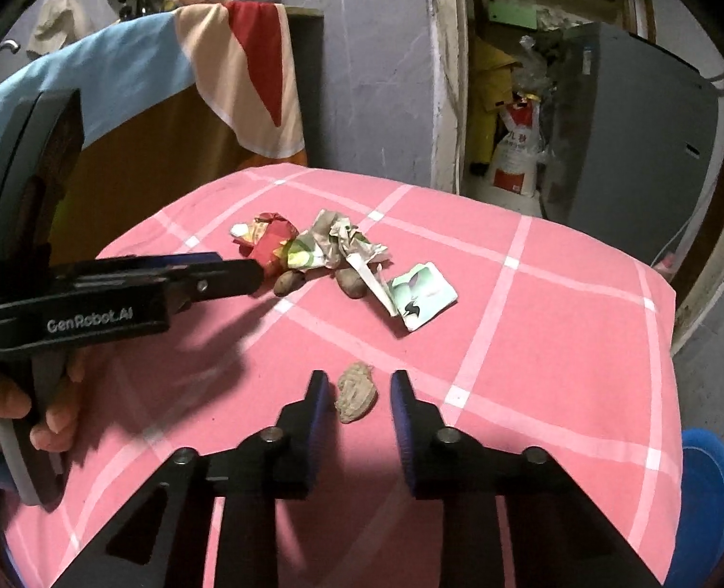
> From where this photo was taken, how far away is the spot at (389, 468) (centimetres)? A rough figure will do.
roughly 10 centimetres
> What's the camera depth reading for the spot at (521, 127) (centimetres)? A rough figure will do.
roughly 102 centimetres
> quick q: the spot at (181, 299) under 21 centimetres from the cam? True or false?
true
> The spot at (289, 172) closer than 50 centimetres to the lens? True or false?
true
> Which is closer to where the photo was taken from, the spot at (449, 145) or the spot at (364, 540)?
the spot at (364, 540)
